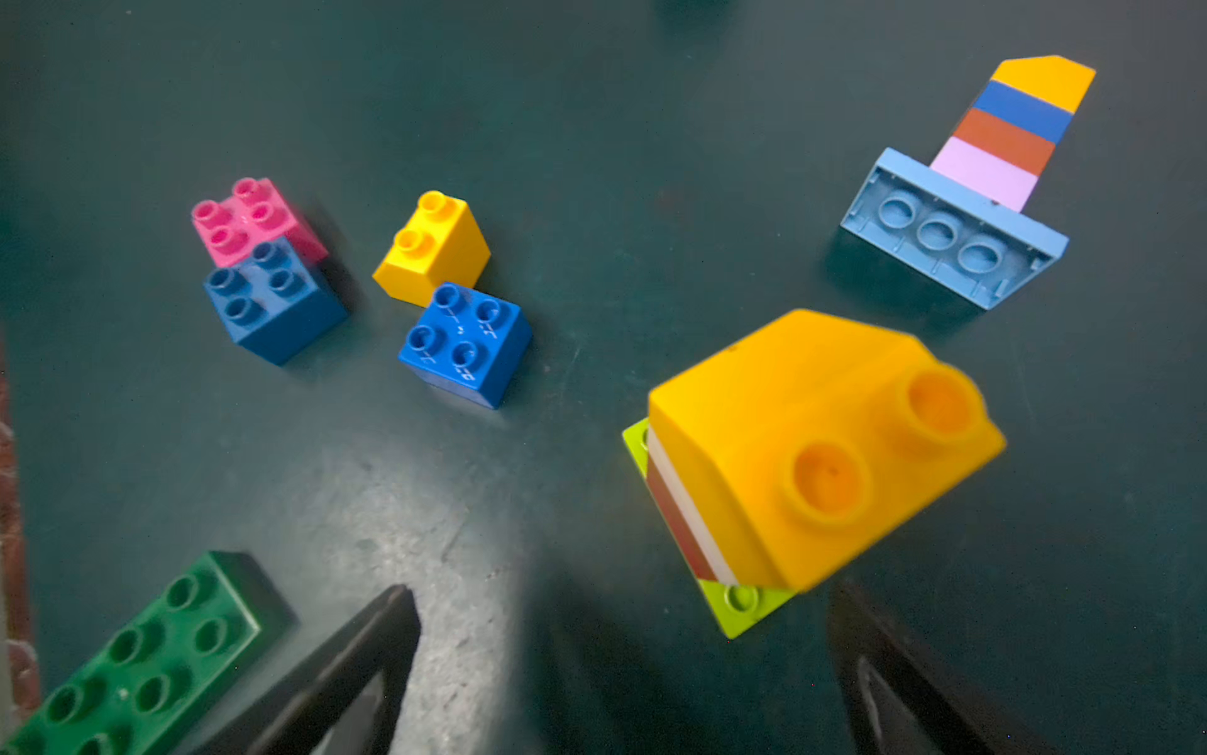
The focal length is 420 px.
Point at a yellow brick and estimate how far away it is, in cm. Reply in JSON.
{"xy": [437, 250], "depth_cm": 15.3}
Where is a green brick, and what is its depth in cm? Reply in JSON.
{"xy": [140, 693], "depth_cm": 11.8}
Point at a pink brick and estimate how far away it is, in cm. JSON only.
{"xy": [241, 221], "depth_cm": 17.0}
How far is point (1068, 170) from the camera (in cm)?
19.7
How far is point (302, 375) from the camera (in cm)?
16.5
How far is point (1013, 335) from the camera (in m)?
0.165
